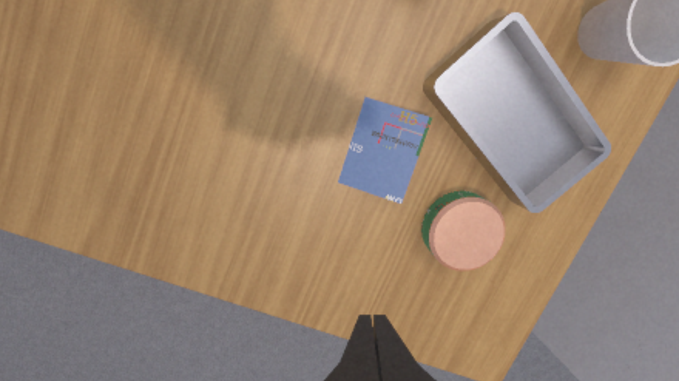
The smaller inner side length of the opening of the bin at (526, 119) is 9.2 cm.
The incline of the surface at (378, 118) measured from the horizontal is 14 degrees.
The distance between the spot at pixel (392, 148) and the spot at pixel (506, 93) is 13.4 cm.
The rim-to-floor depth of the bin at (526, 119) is 3.0 cm.
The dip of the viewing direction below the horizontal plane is 74 degrees.
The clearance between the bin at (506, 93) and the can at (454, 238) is 2.2 cm.
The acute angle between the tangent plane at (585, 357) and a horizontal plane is 90 degrees.
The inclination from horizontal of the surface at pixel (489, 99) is 0 degrees.
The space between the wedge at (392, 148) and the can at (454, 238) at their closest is 3.5 cm.
